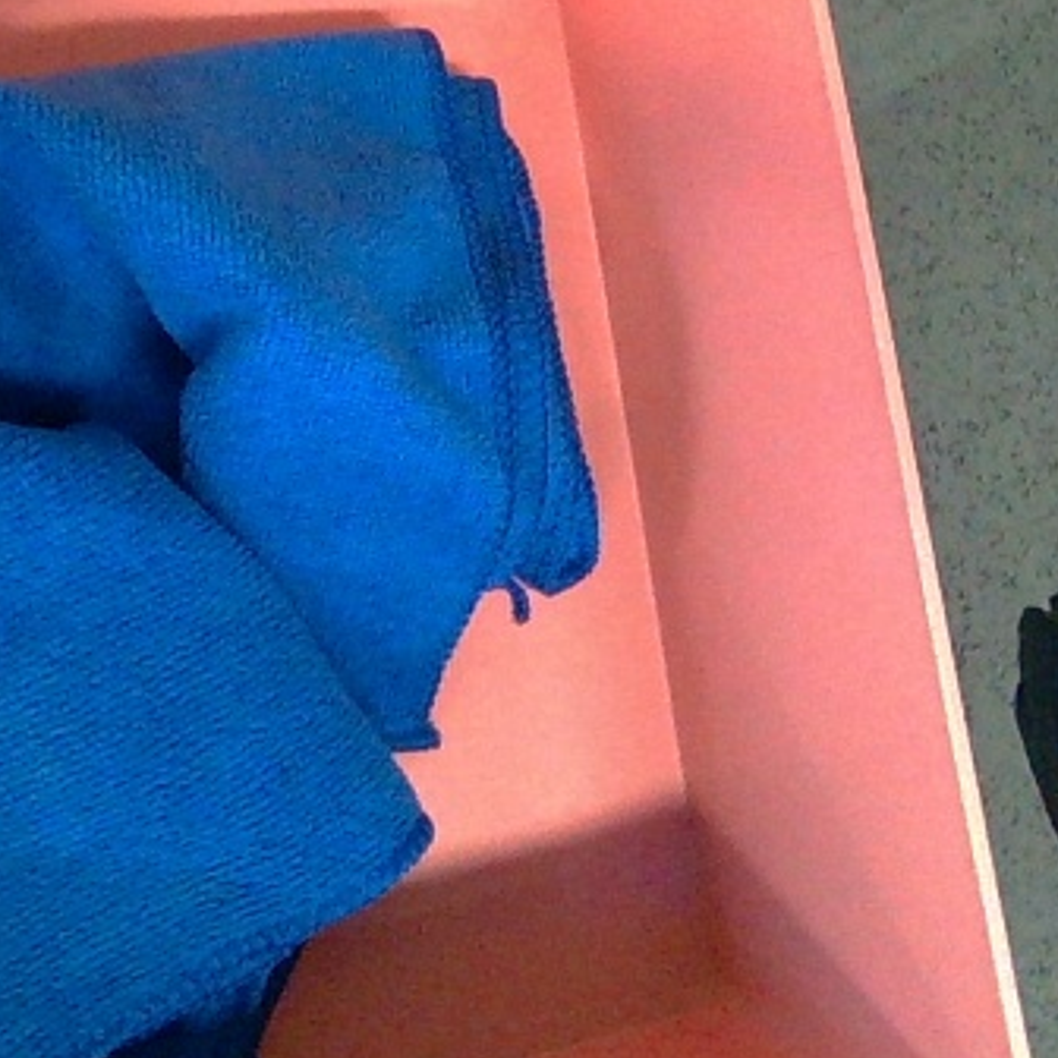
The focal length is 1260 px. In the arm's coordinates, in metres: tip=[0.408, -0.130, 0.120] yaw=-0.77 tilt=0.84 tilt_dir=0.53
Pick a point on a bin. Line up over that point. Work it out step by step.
Bin: pixel (747, 310)
Spot straight below the gripper: (159, 678)
Error right in the picture ≈ 0.141 m
Error up in the picture ≈ 0.094 m
Picture right, in the arm's axes = (cos(yaw), sin(yaw)) = (cos(-0.77), sin(-0.77)) = (0.718, -0.696)
Picture up, in the arm's axes = (-sin(yaw), cos(yaw)) = (0.696, 0.718)
Move = error right · picture right + error up · picture up = 0.141 · (0.718, -0.696) + 0.094 · (0.696, 0.718) = (0.167, -0.031) m
Target = tip + move = (0.408, -0.130) + (0.167, -0.031) = (0.575, -0.161) m
Distance to move = √(0.167² + (-0.031)²) = 0.170 m
Lined up before moving (within 0.02 m)? 0.170 ≥ 0.02, so no
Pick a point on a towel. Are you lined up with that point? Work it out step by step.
Towel: pixel (165, 530)
Spot straight below the gripper: (159, 678)
Error right in the picture ≈ -0.001 m
Error up in the picture ≈ 0.030 m
Picture right, in the arm's axes = (cos(yaw), sin(yaw)) = (cos(-0.77), sin(-0.77)) = (0.718, -0.696)
Picture up, in the arm's axes = (-sin(yaw), cos(yaw)) = (0.696, 0.718)
Move = error right · picture right + error up · picture up = -0.001 · (0.718, -0.696) + 0.030 · (0.696, 0.718) = (0.020, 0.022) m
Target = tip + move = (0.408, -0.130) + (0.020, 0.022) = (0.428, -0.108) m
Distance to move = √(0.020² + 0.022²) = 0.030 m
Lined up (within 0.02 m)? 0.030 ≥ 0.02, so no
